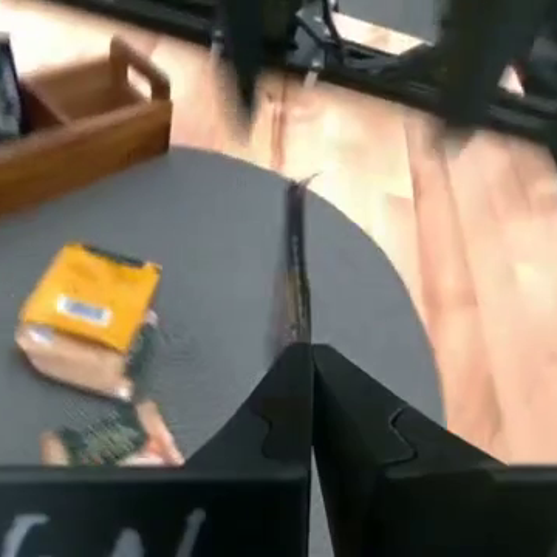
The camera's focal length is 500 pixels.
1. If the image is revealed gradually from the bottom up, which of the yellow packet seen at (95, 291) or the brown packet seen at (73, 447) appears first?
The brown packet
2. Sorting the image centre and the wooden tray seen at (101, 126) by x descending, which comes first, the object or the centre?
The centre
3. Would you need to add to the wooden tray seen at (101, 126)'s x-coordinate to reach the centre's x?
Yes
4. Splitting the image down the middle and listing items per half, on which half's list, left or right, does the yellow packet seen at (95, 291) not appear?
Right
